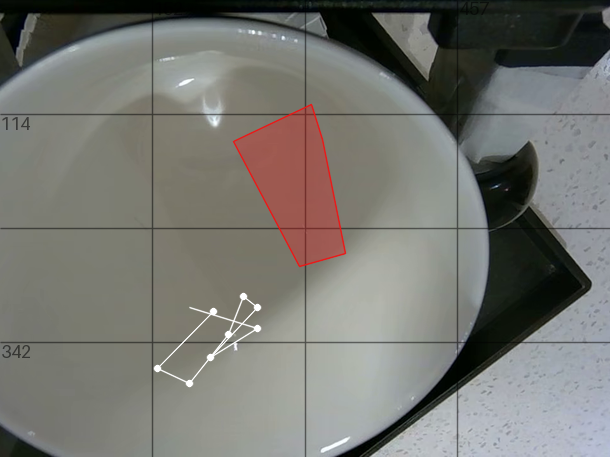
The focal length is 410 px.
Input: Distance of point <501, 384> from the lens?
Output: 27.8 cm.
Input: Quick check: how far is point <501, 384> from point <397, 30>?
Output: 23.2 cm.
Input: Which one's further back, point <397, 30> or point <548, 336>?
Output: Point <548, 336>.
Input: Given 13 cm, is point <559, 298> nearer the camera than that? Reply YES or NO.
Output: NO.
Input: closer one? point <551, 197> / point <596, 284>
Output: Point <551, 197>.
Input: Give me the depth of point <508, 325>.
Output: 23.3 cm.
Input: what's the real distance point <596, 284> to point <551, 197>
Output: 7.5 cm.
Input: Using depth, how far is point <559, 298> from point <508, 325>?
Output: 2.9 cm.
